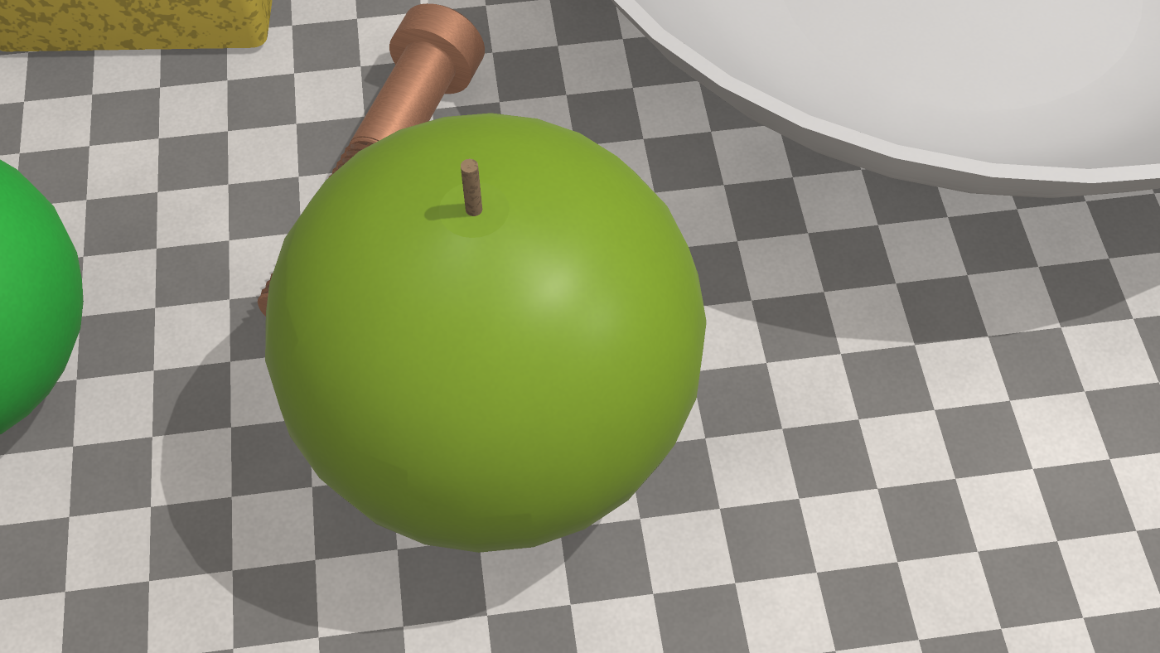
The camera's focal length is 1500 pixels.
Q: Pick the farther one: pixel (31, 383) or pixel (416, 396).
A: pixel (31, 383)
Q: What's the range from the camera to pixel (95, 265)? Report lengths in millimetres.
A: 297
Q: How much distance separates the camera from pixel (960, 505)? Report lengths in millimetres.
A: 268
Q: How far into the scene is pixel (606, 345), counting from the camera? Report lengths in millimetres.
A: 219
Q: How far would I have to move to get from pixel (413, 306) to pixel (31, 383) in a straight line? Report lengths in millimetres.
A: 80
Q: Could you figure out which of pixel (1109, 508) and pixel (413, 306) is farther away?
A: pixel (1109, 508)
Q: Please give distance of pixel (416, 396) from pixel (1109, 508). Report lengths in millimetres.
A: 131
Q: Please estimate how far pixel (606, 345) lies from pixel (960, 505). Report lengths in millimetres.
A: 86
